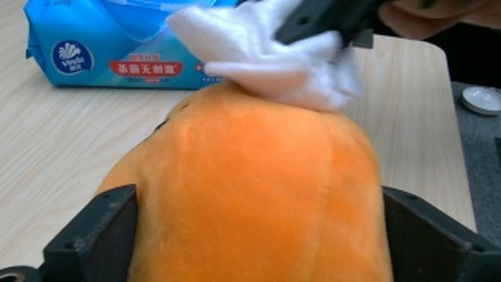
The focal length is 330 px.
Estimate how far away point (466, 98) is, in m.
1.310
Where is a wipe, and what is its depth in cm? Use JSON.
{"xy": [301, 72], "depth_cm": 9.1}
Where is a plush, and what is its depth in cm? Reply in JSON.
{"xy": [261, 262], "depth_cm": 7.4}
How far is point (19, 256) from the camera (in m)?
0.188
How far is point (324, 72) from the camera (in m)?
0.096
